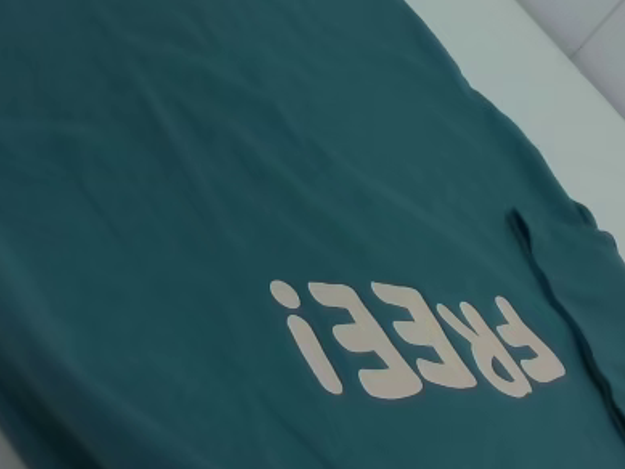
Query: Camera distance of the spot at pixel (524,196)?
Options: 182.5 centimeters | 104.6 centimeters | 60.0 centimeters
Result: 60.0 centimeters
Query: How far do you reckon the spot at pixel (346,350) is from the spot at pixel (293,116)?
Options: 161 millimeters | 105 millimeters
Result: 161 millimeters
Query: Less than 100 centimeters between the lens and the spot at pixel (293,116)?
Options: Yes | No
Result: Yes
